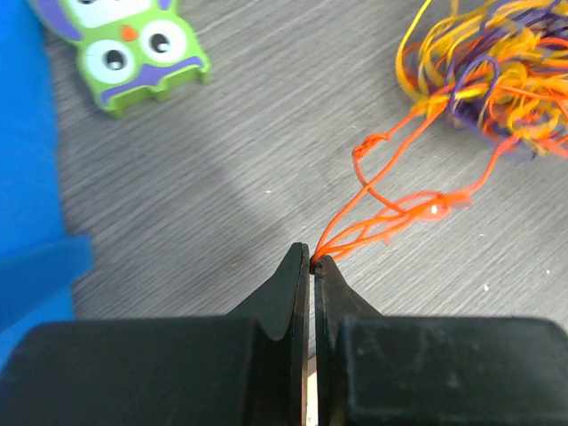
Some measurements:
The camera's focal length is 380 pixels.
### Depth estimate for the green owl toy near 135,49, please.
6.4 inches.

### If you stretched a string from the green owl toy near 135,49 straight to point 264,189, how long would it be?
3.2 inches.

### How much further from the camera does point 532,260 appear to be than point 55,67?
2.2 inches.

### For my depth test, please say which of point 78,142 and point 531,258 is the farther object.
Point 531,258.

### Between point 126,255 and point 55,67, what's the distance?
3.4 inches.

